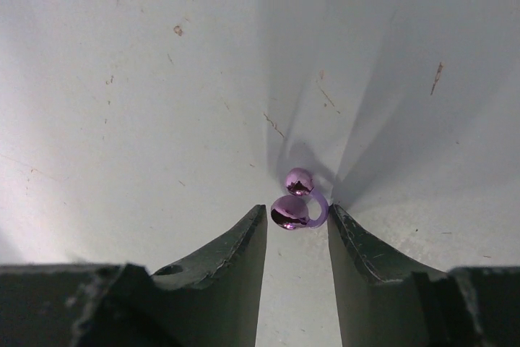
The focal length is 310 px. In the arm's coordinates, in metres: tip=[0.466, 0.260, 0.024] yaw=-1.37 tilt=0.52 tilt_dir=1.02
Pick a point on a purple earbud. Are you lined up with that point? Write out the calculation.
Purple earbud: pixel (288, 209)
Spot straight below the gripper: (297, 210)
Error right in the image ≈ -0.004 m
Error up in the image ≈ 0.003 m
Image right, in the arm's axes = (cos(yaw), sin(yaw)) = (cos(-1.37), sin(-1.37)) = (0.199, -0.980)
Image up, in the arm's axes = (-sin(yaw), cos(yaw)) = (0.980, 0.199)
Move = error right × image right + error up × image up = -0.004 × (0.199, -0.980) + 0.003 × (0.980, 0.199) = (0.002, 0.005) m
New position = tip + move = (0.466, 0.260) + (0.002, 0.005) = (0.468, 0.265) m
Length of the move = √(0.002² + 0.005²) = 0.005 m
Lined up (within 0.02 m)? 0.005 < 0.02, so yes
